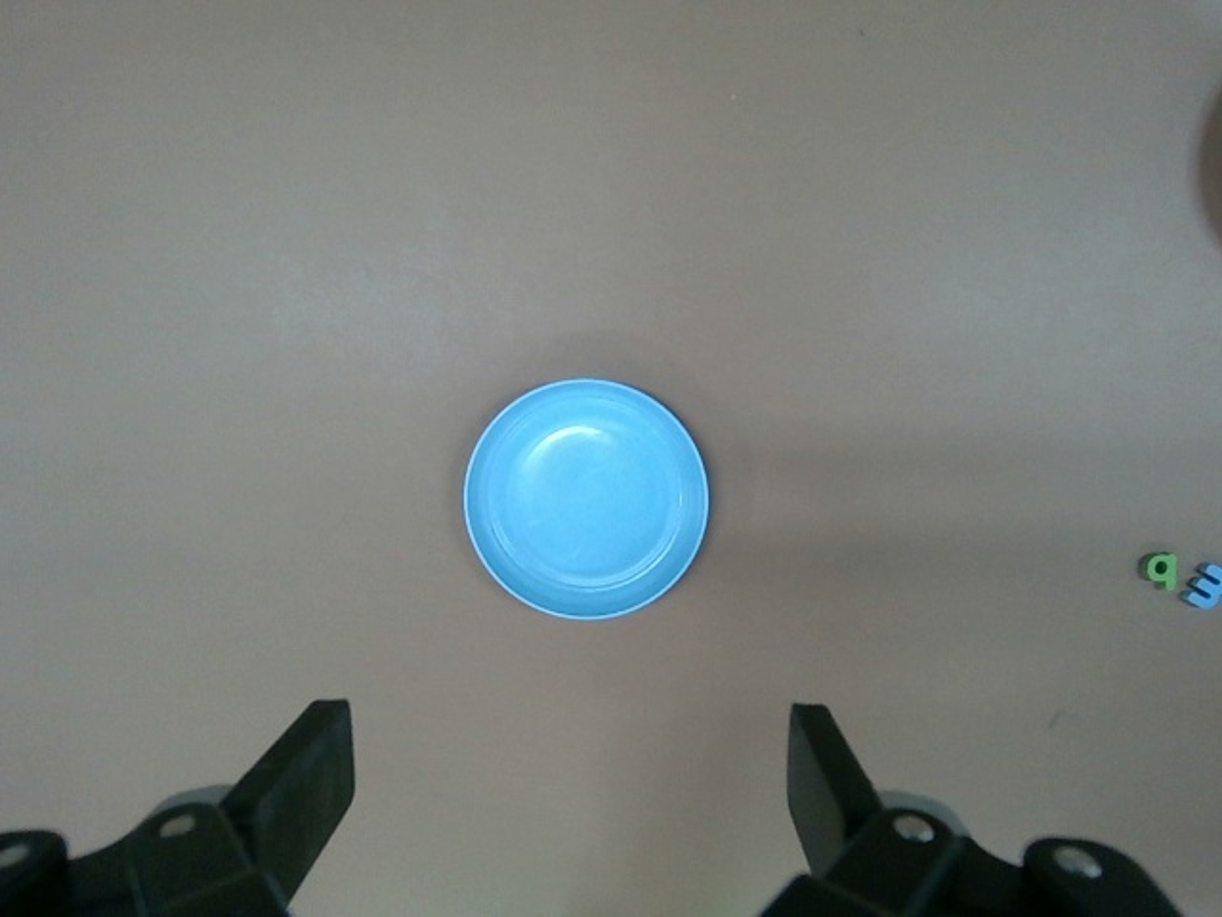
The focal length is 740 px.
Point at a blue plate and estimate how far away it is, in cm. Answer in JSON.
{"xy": [587, 486], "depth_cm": 62.4}
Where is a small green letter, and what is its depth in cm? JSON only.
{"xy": [1156, 568], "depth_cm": 63.5}
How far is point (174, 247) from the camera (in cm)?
60.7
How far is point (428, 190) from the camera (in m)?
0.599
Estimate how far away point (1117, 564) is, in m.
0.636
